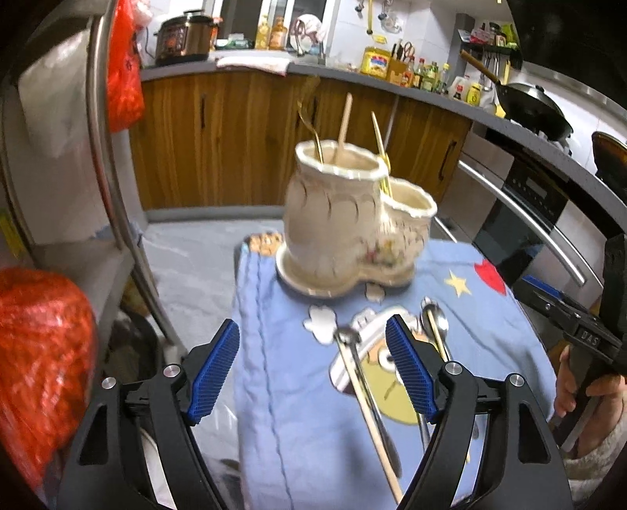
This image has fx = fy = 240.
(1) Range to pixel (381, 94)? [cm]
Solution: 86.8 centimeters
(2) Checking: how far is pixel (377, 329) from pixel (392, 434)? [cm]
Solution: 11.9 centimeters
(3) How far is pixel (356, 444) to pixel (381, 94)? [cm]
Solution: 117.1 centimeters
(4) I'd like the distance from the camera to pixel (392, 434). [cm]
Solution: 16.8 centimeters
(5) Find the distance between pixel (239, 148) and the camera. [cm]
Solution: 93.7 centimeters
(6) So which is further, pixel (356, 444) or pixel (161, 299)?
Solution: pixel (161, 299)
